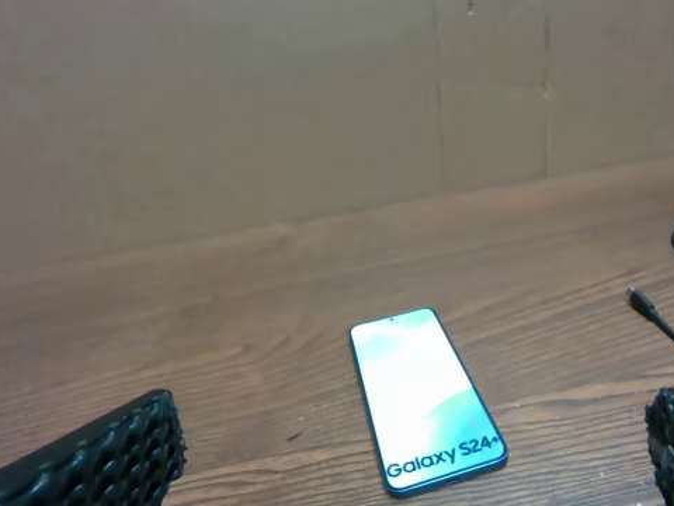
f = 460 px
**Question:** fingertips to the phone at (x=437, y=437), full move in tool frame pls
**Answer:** 0.023 m to the right, 0.153 m down, 0.132 m forward

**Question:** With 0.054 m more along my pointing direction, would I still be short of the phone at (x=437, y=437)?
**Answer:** yes

